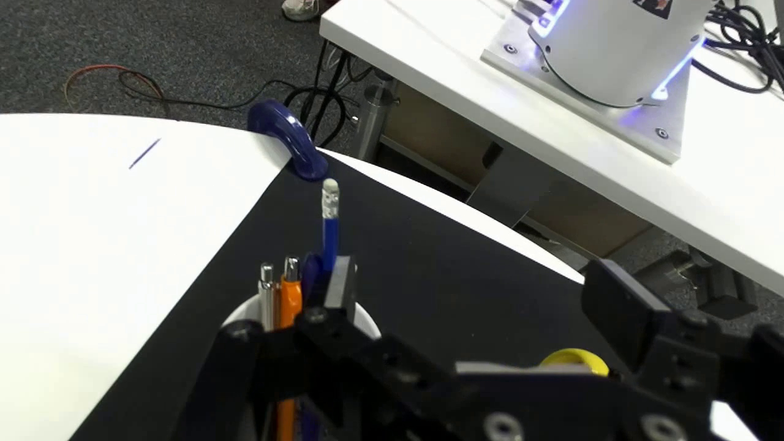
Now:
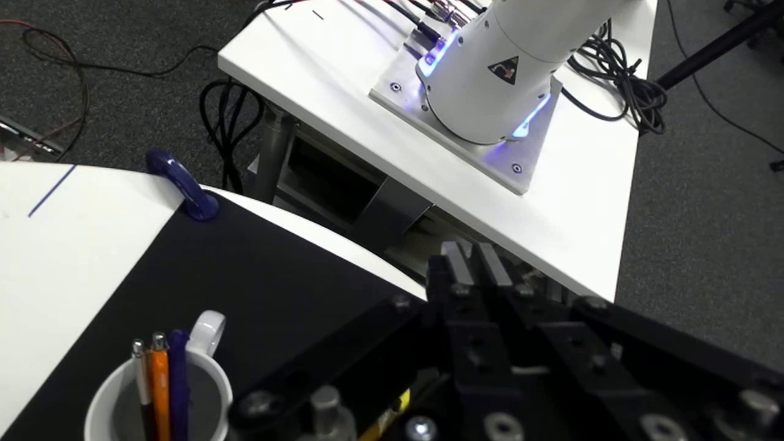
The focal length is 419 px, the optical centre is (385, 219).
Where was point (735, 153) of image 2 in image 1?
out of view
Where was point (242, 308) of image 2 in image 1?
[361, 276]
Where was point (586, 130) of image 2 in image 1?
[728, 102]
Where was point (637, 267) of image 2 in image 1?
[757, 300]
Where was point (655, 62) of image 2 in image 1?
hidden
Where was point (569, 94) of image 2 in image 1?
[699, 64]
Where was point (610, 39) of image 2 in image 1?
[739, 7]
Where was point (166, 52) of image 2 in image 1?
[244, 88]
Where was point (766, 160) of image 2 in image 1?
out of view
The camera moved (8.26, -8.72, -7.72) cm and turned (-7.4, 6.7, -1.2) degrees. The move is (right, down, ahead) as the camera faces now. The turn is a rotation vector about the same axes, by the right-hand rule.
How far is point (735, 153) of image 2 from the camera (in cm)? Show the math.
Match in image 1: out of view, so can't triangulate
Depth ≈ 228.8 cm
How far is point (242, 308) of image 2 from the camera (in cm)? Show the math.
Match in image 1: (361, 276)
Lens distortion: small
Without the rotation = (361, 276) rotated by (7.4, -6.7, 1.2) degrees = (311, 221)
Disparity in y = 221 - 308 = -87 px
Pixels from centre = 221 - 219 = 2 px
Depth = (focal length * move down - pixels from centre * move ahead) / disparity = (419 * (-8.72) - 2 * (-7.72)) / (-87) = (-3653.68 - (-15.44)) / (-87) = -3638.24 / (-87) = 41.8 cm
